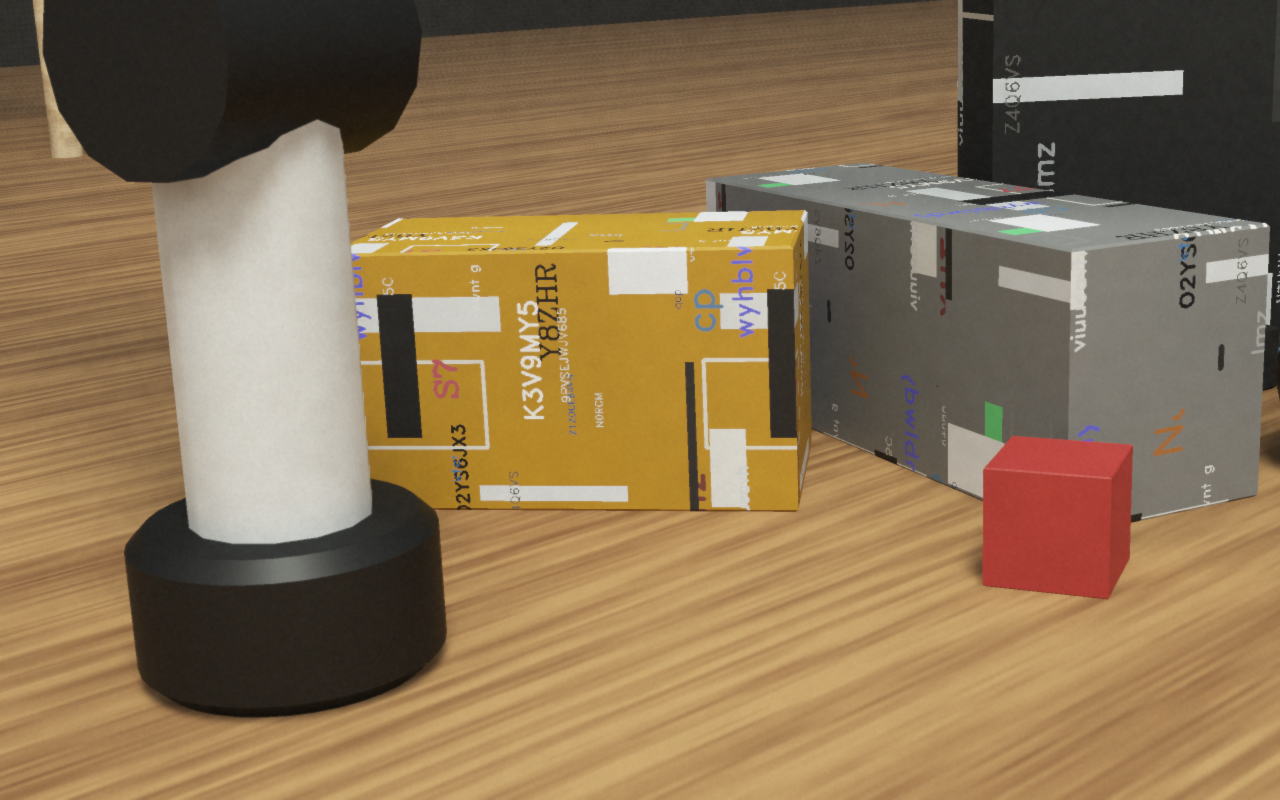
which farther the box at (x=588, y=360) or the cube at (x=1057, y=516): the box
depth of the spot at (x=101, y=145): 0.351 metres
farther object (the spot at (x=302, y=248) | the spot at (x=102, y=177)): the spot at (x=102, y=177)
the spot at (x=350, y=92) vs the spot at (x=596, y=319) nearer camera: the spot at (x=350, y=92)
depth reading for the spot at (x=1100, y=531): 0.409 metres
